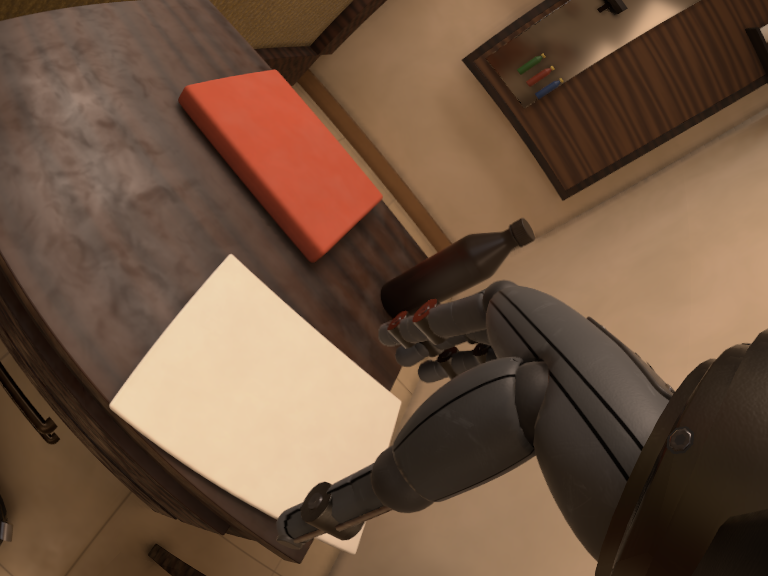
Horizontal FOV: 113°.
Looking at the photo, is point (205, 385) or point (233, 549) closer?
point (205, 385)

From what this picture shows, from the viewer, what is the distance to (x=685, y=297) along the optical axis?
2.608 ft

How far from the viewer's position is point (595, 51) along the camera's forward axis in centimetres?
116.2

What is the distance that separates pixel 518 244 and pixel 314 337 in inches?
9.90

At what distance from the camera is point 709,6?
33.34 inches

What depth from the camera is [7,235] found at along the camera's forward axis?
217 millimetres

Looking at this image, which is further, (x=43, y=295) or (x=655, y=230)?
(x=655, y=230)

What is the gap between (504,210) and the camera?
70.07 inches

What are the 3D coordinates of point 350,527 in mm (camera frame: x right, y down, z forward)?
(-10, 69, 97)

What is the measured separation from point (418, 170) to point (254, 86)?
4.661 ft

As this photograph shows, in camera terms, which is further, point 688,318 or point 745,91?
point 745,91

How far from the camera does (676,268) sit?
89.6cm

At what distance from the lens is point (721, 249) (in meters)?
0.792

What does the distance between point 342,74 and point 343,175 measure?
4.725 ft

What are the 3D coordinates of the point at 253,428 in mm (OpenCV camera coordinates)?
(-116, 125, 320)

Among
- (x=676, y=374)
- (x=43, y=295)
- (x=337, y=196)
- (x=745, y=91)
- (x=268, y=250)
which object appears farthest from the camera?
(x=745, y=91)

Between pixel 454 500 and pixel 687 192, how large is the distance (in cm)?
130.6

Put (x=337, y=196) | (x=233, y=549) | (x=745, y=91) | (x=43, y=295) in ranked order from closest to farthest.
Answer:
1. (x=43, y=295)
2. (x=337, y=196)
3. (x=233, y=549)
4. (x=745, y=91)

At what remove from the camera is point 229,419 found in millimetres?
307

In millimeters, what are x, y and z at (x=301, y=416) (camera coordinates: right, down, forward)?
(-80, 125, 362)

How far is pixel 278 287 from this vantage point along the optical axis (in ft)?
1.376

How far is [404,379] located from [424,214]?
0.878 meters

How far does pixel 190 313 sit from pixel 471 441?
0.313m
